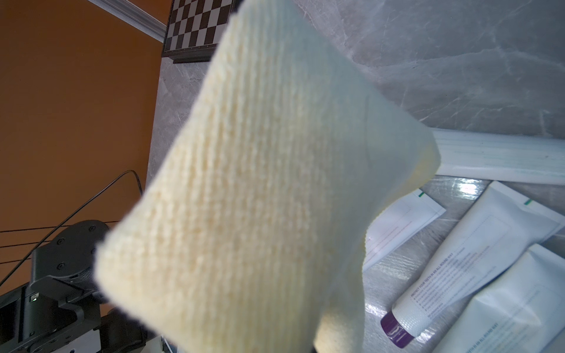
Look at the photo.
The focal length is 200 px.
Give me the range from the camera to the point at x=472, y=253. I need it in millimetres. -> Maybe 179 millimetres.
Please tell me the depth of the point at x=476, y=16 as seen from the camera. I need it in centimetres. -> Somewhere near 20.4 centimetres.
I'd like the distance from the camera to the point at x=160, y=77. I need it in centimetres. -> I'd estimate 66.7 centimetres.
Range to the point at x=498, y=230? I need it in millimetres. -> The depth is 173 millimetres.
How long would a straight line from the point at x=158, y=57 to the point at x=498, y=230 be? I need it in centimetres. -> Close to 90.7 centimetres.
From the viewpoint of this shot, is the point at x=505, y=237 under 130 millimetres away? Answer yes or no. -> No
